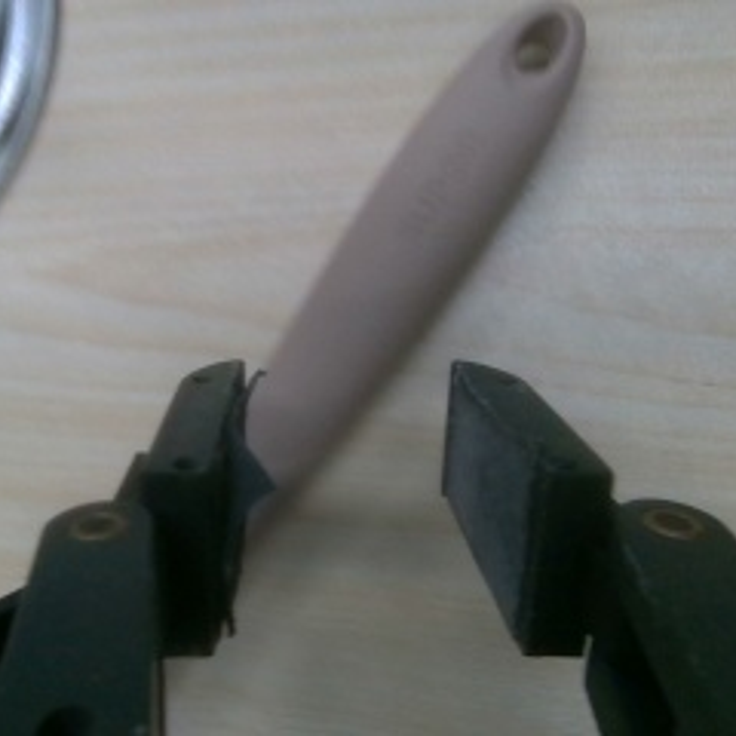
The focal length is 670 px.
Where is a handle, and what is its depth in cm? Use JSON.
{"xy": [449, 188], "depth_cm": 13.0}
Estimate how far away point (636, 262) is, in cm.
13.0
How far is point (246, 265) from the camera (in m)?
0.148
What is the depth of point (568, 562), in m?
0.073
